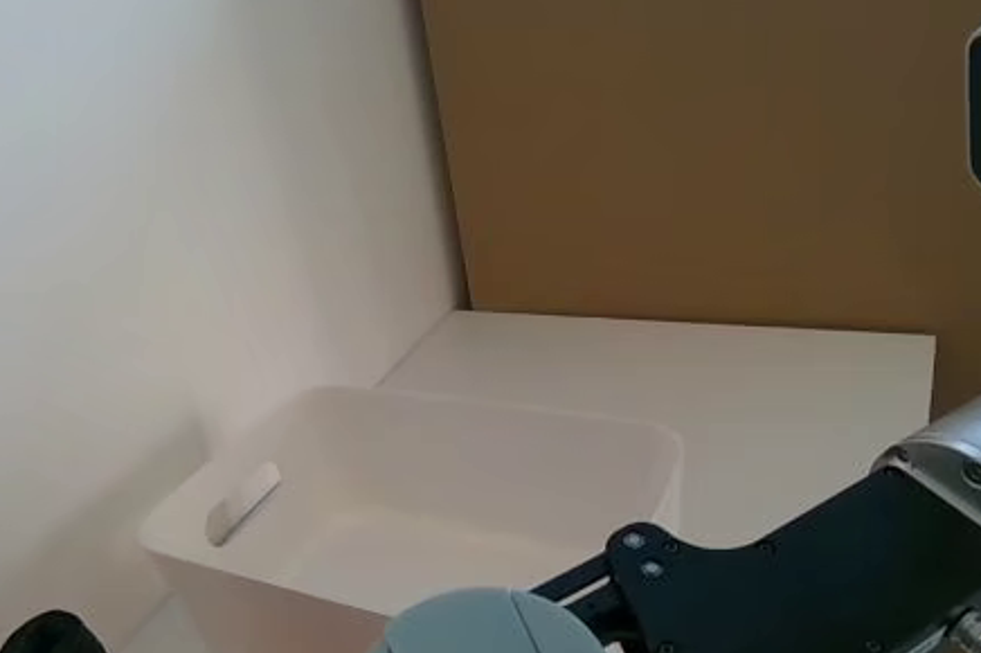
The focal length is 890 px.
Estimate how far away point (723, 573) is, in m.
0.226
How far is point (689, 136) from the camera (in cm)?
79.0
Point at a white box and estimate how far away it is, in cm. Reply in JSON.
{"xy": [408, 498], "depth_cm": 67.0}
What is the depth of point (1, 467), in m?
0.529
